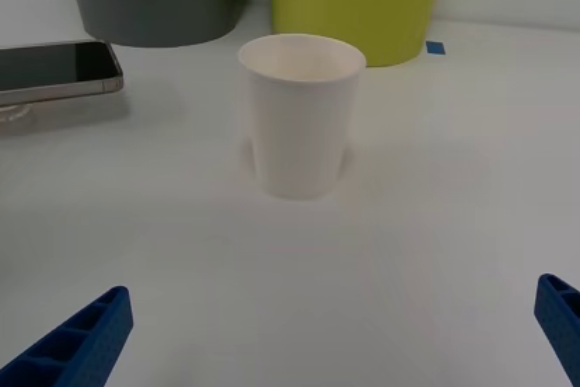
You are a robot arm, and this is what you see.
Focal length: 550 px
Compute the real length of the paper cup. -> Around 10.1 cm
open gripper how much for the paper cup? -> Around 5.7 cm
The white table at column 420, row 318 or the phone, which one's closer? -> The white table
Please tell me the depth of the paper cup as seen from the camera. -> Around 29.1 cm
